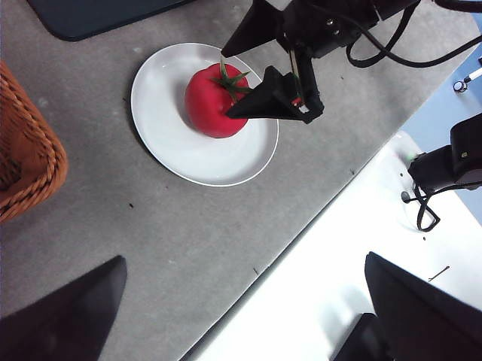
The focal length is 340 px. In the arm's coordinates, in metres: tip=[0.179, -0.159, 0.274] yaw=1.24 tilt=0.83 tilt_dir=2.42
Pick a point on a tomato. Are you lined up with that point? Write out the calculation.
Tomato: at (209, 105)
Where the gripper would land if lowered straight down: (150, 301)
Error right in the picture: about 0.033 m
Error up in the picture: about 0.193 m
Picture right, in the arm's axes = (cos(yaw), sin(yaw)) = (cos(1.24), sin(1.24)) = (0.325, 0.946)
Picture up, in the arm's axes = (-sin(yaw), cos(yaw)) = (-0.946, 0.325)
Move = error right * picture right + error up * picture up = 0.033 * (0.325, 0.946) + 0.193 * (-0.946, 0.325) = (-0.172, 0.094) m
New position = tip + move = (0.179, -0.159) + (-0.172, 0.094) = (0.007, -0.065) m
Length of the move = sqrt((-0.172)^2 + 0.094^2) = 0.196 m
Lined up (within 0.02 m)? 0.196 >= 0.02, so no
